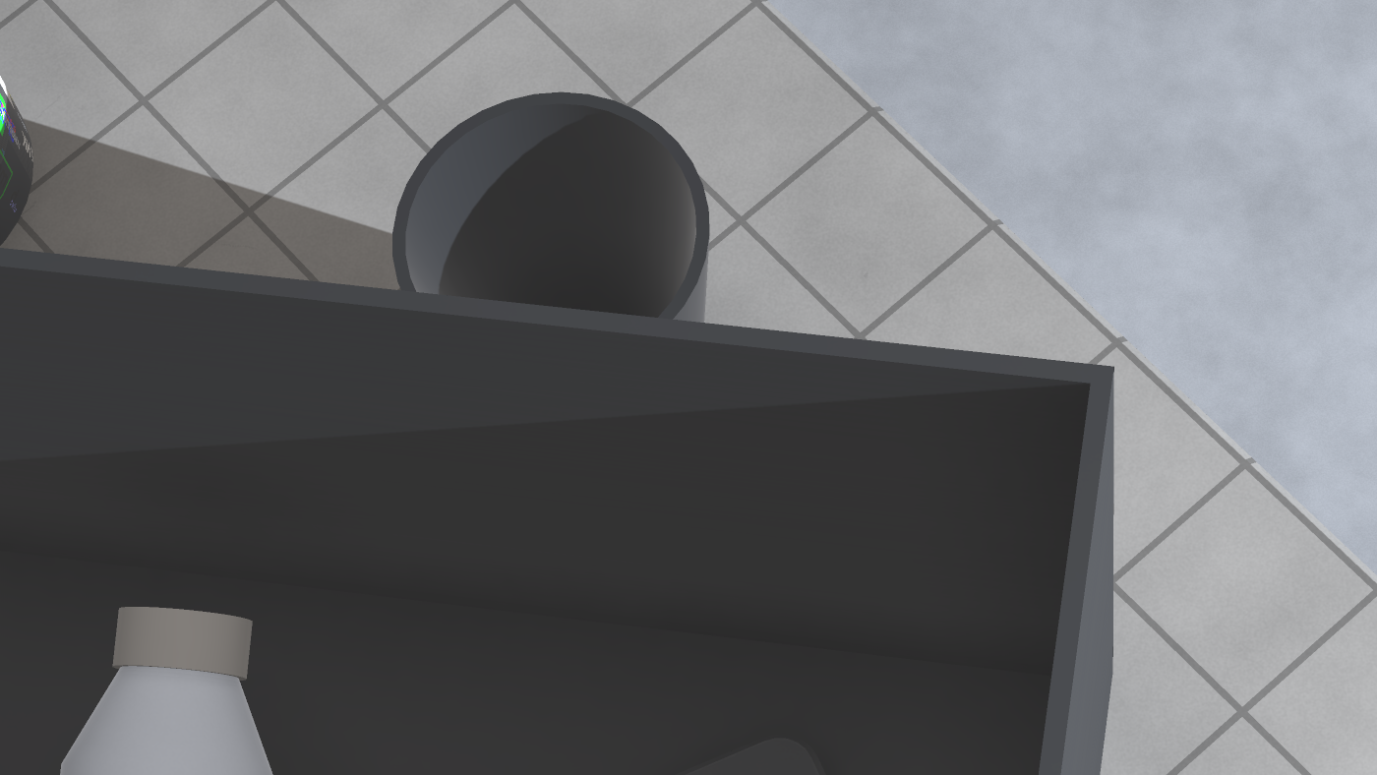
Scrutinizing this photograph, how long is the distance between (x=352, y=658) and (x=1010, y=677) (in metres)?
0.16

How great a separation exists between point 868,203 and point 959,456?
0.587ft

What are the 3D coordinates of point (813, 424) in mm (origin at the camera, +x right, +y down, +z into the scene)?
(26, 8, 796)

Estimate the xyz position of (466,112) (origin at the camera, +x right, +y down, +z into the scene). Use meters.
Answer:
(-0.056, -0.070, 0.989)

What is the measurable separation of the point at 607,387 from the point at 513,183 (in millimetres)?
124

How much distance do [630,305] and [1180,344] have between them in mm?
1007

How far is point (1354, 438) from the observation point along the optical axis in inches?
74.71

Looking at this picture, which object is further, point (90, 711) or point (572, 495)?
point (90, 711)

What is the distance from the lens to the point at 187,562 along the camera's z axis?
3.062ft

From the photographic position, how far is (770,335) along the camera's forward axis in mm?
766

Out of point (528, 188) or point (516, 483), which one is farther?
point (528, 188)

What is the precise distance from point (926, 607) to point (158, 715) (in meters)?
0.17

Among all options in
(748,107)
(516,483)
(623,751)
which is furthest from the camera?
(748,107)

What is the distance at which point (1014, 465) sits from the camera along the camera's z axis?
79.8 cm

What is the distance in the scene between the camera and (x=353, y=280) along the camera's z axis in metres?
0.97

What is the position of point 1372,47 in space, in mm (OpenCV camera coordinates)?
(347, -173, 1985)

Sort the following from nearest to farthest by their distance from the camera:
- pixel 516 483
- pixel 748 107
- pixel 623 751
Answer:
pixel 516 483, pixel 623 751, pixel 748 107

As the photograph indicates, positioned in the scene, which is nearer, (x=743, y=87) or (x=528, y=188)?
(x=528, y=188)

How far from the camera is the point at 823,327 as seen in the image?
0.95m

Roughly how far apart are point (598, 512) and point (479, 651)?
0.08m

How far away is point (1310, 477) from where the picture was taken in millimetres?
1891

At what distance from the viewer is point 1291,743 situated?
2.949 ft

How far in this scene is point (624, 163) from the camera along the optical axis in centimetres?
89.9
